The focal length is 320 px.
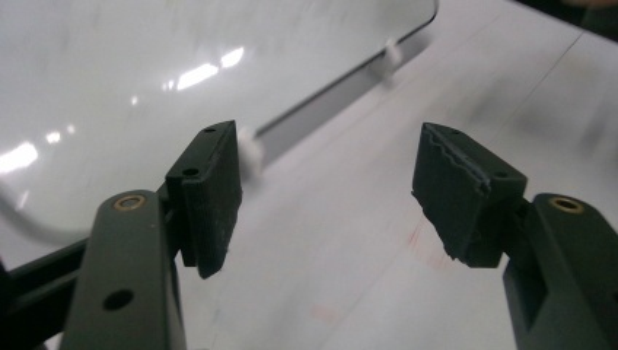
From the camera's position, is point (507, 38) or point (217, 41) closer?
point (217, 41)

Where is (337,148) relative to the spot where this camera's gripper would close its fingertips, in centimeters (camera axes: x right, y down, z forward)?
(1.8, -1.7, 14.2)

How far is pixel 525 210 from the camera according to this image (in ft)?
0.254

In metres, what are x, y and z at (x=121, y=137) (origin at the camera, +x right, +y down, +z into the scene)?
(-0.097, -0.019, 0.162)

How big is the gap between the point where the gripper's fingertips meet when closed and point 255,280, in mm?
105

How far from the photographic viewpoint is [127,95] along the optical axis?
0.165m

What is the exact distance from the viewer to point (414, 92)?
303 millimetres

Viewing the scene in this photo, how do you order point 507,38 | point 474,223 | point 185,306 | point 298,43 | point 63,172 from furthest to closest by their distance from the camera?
point 507,38
point 298,43
point 185,306
point 63,172
point 474,223

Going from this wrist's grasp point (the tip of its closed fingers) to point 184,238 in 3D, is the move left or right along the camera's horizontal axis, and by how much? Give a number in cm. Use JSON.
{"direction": "left", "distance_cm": 3.7}

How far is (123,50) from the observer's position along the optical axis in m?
0.165

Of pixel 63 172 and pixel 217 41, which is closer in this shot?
pixel 63 172

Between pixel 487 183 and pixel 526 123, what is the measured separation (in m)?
0.278

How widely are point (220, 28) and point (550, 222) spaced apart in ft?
0.647

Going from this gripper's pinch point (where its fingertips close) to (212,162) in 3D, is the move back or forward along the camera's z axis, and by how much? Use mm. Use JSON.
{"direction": "back", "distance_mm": 22}

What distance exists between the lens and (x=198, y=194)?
0.078 m

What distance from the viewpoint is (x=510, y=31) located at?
15.82 inches

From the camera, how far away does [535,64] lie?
0.362 m

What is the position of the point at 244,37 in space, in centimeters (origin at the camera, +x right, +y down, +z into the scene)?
(-4.2, -9.0, 20.6)

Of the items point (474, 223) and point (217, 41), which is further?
point (217, 41)

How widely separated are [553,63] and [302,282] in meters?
0.394

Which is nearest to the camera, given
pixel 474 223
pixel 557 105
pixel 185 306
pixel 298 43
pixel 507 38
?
pixel 474 223

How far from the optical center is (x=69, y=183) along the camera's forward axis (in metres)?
0.149

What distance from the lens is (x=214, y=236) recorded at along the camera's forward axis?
0.276 ft

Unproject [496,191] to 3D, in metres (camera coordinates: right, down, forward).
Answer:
(0.046, 0.004, 0.077)

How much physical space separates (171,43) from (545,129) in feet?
1.069

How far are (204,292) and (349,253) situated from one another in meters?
0.088

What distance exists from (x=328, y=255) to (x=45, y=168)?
0.153 meters
